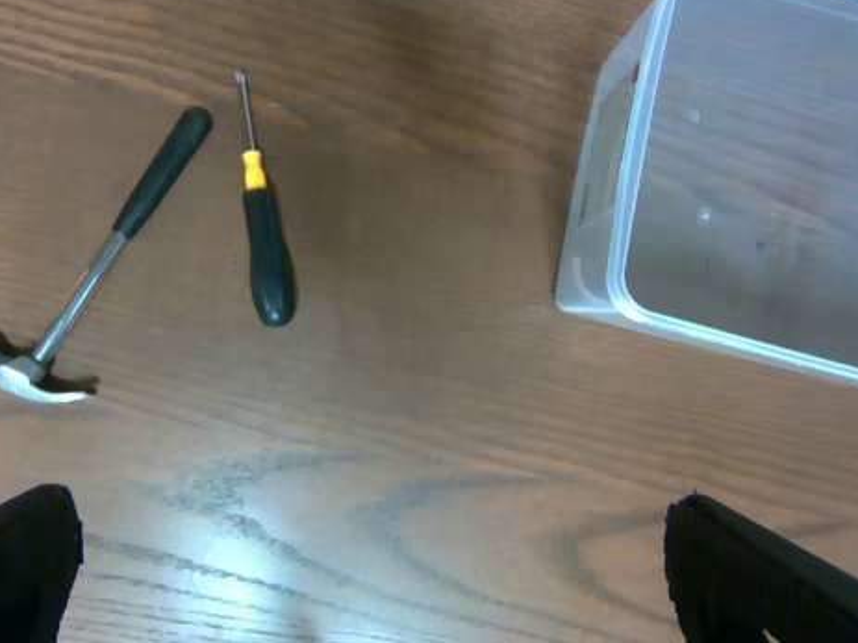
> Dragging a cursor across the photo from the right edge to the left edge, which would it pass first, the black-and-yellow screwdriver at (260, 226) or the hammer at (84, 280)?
the black-and-yellow screwdriver
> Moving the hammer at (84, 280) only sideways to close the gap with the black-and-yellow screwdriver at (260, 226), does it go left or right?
right
